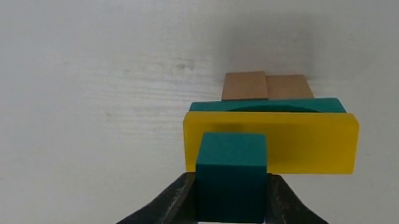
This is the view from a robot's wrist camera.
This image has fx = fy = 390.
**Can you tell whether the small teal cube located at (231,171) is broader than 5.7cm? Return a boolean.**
False

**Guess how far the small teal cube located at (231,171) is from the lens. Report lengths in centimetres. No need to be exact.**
13

